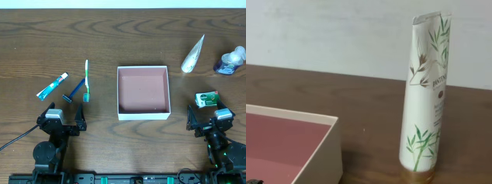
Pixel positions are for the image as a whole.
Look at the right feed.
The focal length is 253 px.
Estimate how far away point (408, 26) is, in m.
0.554
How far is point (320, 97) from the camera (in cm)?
54.3
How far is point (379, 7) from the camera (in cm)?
54.9
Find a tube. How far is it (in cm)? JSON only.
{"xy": [426, 98], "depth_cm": 26.6}
